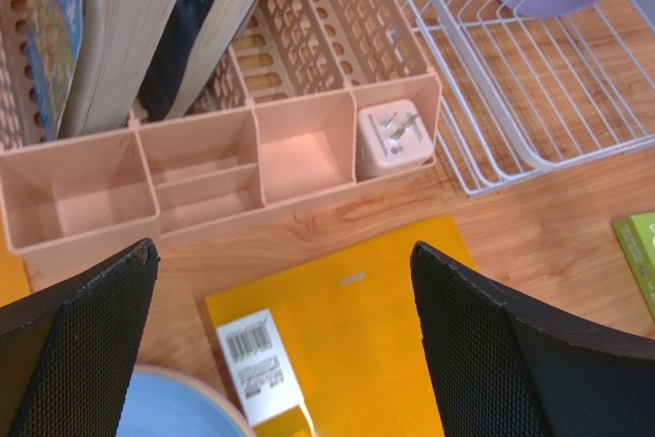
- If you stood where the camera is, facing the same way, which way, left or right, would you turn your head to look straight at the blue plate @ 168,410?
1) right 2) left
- 2
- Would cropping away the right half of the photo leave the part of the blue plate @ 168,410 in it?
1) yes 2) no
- 1
